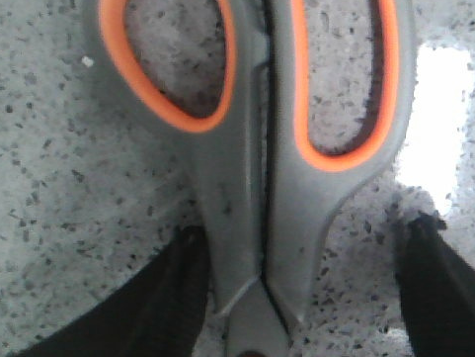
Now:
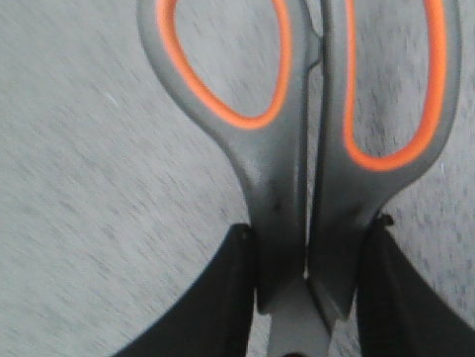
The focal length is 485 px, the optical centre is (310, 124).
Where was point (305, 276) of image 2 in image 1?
moved
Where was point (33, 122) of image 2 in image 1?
out of view
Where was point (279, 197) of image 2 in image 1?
moved
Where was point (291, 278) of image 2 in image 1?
moved
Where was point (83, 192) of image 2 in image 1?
out of view
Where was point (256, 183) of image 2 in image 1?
moved
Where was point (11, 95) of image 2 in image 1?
out of view
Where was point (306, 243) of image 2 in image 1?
moved
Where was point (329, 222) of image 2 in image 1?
moved
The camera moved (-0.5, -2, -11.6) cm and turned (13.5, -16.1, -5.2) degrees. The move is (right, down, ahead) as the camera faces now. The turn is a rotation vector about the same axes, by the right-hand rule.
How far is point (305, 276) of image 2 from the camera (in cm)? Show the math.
In image 1: it moved, so can't triangulate
Estimated depth ≈ 11.6 cm
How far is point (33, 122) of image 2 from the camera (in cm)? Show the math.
In image 1: out of view, so can't triangulate
Estimated depth ≈ 30.4 cm
